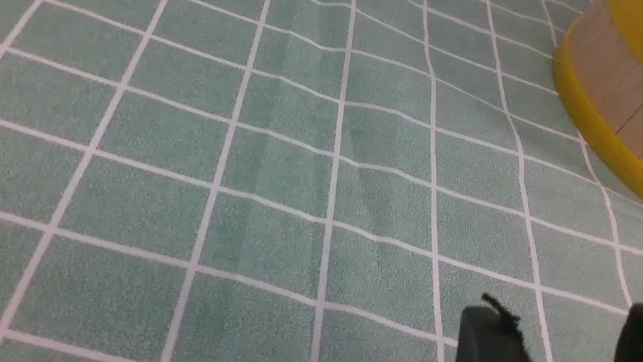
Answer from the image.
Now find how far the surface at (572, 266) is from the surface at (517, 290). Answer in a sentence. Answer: In the real scene, the surface at (517, 290) and the surface at (572, 266) are separated by 3.9 centimeters, point to point.
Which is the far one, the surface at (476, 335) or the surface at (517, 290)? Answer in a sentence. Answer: Of the surface at (476, 335) and the surface at (517, 290), the more remote from the camera is the surface at (517, 290).
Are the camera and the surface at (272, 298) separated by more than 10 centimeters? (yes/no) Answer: Yes.
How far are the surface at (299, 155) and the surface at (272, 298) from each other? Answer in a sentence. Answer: A straight line from the surface at (299, 155) to the surface at (272, 298) would be 7.6 centimeters long.
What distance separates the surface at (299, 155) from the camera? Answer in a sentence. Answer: Measured from the camera, the surface at (299, 155) is 28.6 centimeters away.
